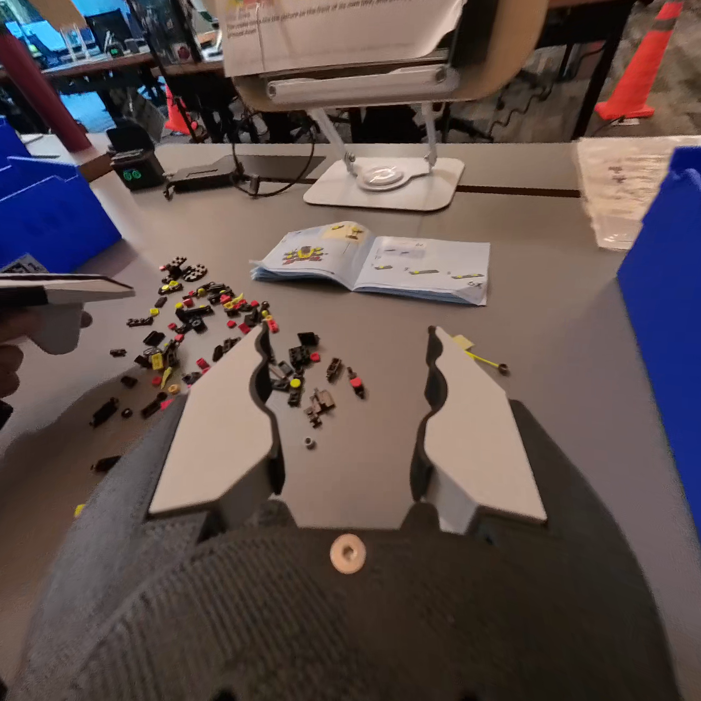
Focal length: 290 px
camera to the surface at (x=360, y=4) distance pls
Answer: Roughly 28.1 cm from the viewpoint.
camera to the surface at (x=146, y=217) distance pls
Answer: Roughly 50.8 cm from the viewpoint.
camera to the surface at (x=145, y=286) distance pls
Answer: Roughly 37.7 cm from the viewpoint.
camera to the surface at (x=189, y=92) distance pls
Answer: Roughly 178.7 cm from the viewpoint.
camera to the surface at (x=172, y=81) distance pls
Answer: Roughly 176.6 cm from the viewpoint.
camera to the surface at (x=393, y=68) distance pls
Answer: Roughly 30.0 cm from the viewpoint.
